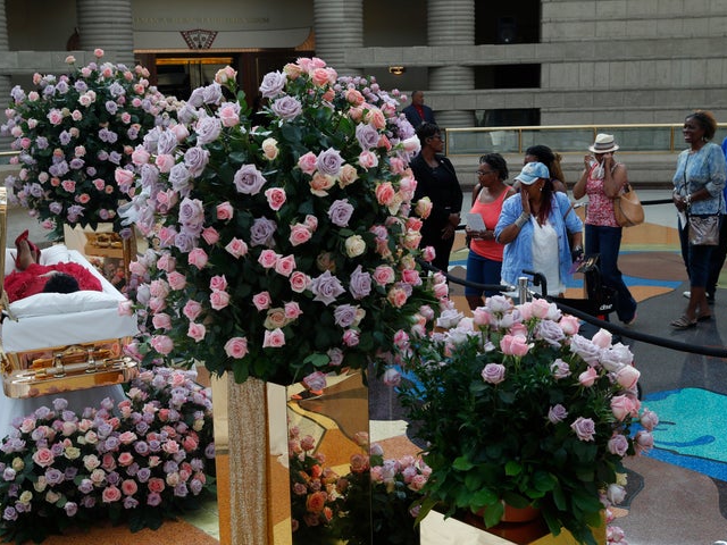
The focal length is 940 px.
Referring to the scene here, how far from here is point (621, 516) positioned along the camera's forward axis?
4.18 m

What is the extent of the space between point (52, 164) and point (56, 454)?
3.43m

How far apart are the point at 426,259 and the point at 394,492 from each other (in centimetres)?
91

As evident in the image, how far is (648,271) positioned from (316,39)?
15.9 m

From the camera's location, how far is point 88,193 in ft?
23.4

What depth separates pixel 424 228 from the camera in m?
7.42

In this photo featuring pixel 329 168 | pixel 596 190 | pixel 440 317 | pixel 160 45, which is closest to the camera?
pixel 329 168

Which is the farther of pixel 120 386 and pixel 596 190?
pixel 596 190

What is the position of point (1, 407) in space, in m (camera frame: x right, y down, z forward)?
(-1.97, 0.73, 5.12)

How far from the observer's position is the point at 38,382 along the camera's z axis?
4.66 meters

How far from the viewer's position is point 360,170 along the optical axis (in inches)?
120

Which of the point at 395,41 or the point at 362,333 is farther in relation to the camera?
the point at 395,41

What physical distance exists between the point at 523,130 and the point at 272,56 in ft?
41.1

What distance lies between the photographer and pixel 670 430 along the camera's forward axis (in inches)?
206

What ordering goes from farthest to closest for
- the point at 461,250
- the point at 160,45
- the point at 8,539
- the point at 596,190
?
the point at 160,45
the point at 461,250
the point at 596,190
the point at 8,539

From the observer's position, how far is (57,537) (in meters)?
4.20

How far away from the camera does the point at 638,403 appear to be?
294 cm

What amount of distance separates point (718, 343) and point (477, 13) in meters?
23.3

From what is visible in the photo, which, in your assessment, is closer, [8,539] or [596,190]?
[8,539]

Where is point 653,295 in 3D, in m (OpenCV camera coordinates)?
(2.65, 0.21, 8.55)

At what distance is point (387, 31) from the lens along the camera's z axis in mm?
27201

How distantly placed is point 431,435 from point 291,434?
1.53 ft

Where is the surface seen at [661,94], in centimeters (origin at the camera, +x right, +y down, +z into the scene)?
(722, -431, 2271)
